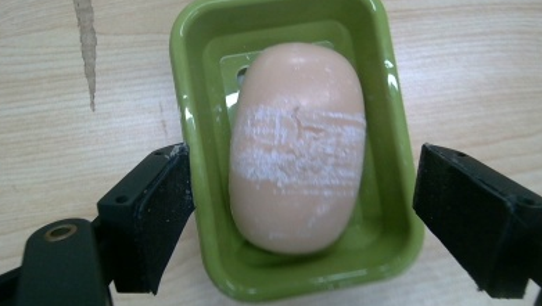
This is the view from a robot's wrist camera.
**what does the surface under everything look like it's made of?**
it looks like light wood or a wood-grain laminate.

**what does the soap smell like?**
i can't tell what it smells like from a photo.

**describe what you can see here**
a pinkish bar of soap with a whitish, scuffed band across its middle sits in a glossy green dish. the dish is on a light wood-look surface with a dark mark near the top left. black gripper fingers reach in from both sides.

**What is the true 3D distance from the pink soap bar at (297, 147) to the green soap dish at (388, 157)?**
~43 mm

